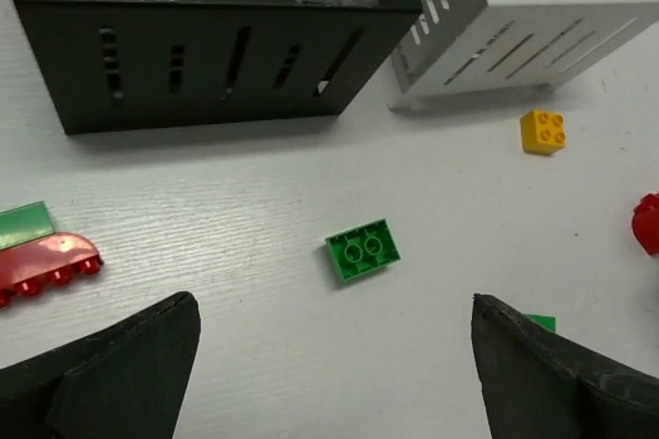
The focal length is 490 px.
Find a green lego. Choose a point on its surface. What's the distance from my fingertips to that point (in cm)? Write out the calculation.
Where the fingertips would meet: at (333, 304), depth ≈ 14.9 cm
Green lego: at (362, 250), depth ≈ 34.3 cm
Ahead = object depth - fingertip depth = 34.3 - 14.9 = 19.4 cm
Right of the fingertips ≈ 1.3 cm
Down from the fingertips ≈ -1.6 cm
Total distance = sqrt(ahead^2 + right^2 + down^2) = sqrt(19.4^2 + 1.3^2 + (-1.6)^2) = 19.5 cm
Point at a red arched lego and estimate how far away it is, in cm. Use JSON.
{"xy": [35, 270], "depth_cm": 25.7}
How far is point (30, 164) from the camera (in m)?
0.29
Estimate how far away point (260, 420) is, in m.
0.31
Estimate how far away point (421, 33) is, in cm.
35.6
